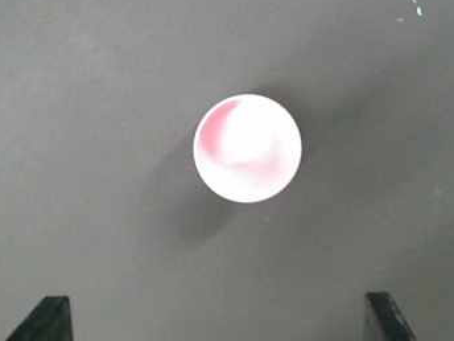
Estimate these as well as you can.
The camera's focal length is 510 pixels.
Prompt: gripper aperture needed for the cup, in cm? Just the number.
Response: 7.8

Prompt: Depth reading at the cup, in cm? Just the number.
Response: 41.4

